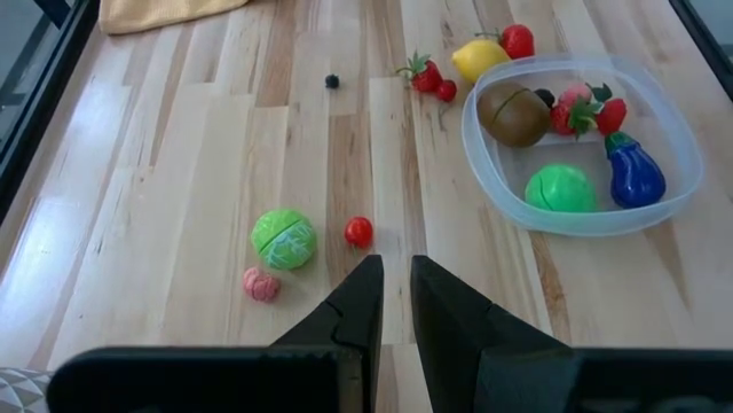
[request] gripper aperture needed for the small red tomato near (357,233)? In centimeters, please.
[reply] 2.4 centimeters.
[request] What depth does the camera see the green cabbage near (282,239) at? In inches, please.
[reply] 11.5 inches.
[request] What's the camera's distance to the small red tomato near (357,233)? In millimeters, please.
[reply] 311 millimeters.
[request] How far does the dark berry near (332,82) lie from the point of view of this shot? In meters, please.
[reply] 0.397 meters.
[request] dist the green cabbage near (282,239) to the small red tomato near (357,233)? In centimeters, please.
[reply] 6.2 centimeters.
